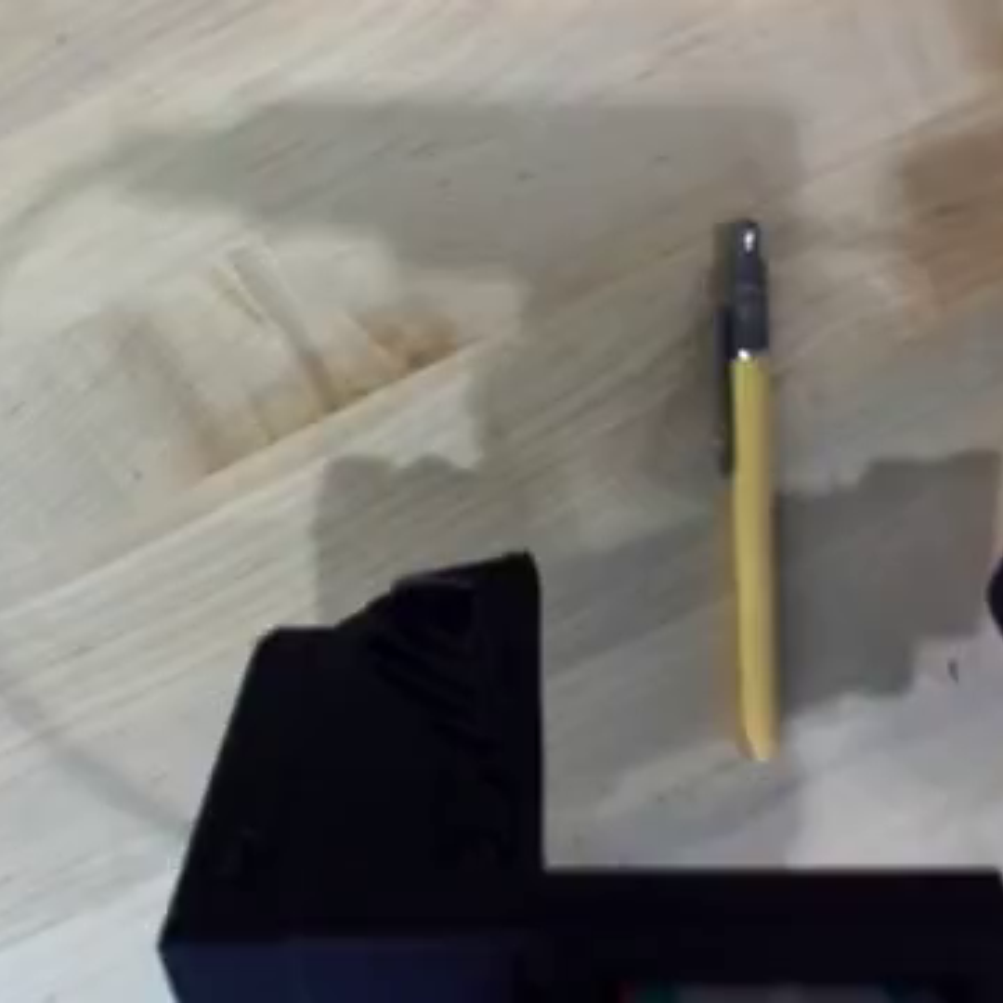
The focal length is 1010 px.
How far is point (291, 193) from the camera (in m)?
0.247
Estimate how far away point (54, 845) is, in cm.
27.4
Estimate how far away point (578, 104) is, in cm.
25.0
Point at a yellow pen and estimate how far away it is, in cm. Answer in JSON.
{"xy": [748, 413], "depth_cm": 26.1}
